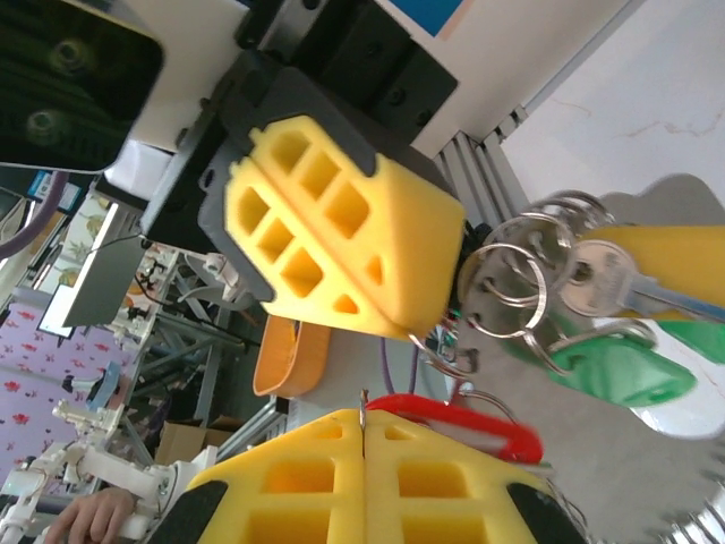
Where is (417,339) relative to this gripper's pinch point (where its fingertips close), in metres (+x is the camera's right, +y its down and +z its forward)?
(0.012, -0.018, 0.007)

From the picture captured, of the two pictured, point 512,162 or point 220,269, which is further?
point 220,269

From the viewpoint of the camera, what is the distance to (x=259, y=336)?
11.928 ft

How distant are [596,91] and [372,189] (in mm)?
495

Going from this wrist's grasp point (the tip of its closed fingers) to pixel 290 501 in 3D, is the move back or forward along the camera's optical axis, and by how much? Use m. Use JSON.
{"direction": "back", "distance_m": 0.034}

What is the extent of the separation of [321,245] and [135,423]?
3.627 m

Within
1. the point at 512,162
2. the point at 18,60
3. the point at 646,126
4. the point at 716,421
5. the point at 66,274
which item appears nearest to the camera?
the point at 18,60

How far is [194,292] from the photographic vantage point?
1.613 metres

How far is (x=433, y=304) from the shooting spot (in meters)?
0.105

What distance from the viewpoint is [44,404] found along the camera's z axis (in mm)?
3239

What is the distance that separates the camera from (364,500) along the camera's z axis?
0.060 m

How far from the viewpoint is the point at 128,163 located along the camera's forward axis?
371 millimetres

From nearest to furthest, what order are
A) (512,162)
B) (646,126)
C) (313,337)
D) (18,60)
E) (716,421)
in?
(18,60) → (716,421) → (646,126) → (512,162) → (313,337)

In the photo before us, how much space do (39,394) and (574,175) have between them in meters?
3.909

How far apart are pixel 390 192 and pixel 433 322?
1.25 inches

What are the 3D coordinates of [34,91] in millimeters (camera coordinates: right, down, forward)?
(-72, -40, 97)

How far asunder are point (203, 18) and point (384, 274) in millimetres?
90

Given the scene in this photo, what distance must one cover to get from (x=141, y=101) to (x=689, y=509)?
0.363 metres

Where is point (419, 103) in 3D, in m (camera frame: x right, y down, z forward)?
(0.020, -0.058, 0.152)

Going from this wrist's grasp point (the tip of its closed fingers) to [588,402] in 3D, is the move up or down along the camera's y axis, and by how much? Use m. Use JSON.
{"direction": "down", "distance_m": 0.072}

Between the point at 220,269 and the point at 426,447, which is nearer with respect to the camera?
the point at 426,447

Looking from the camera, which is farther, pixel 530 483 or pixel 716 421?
pixel 716 421

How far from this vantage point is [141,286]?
132.27 inches

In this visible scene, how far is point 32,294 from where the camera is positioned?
10.713 ft

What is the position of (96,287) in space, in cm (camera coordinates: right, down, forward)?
(-50.1, 2.9, 84.1)

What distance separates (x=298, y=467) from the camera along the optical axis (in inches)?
2.83

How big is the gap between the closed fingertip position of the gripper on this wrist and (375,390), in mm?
523
